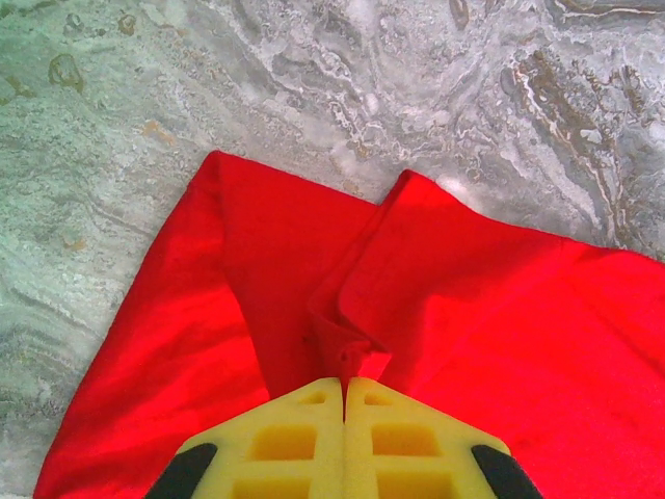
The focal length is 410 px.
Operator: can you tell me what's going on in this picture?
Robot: a gripper with yellow fingers is pinching a piece of red fabric lying on a grey, marble-patterned surface.
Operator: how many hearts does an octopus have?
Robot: an octopus has three hearts.
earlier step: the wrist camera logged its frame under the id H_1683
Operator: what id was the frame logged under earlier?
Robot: H_1683
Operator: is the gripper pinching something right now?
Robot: yes, some fabric
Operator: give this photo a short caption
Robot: yellow gripper pinching red cloth
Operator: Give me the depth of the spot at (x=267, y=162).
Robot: 201 mm.
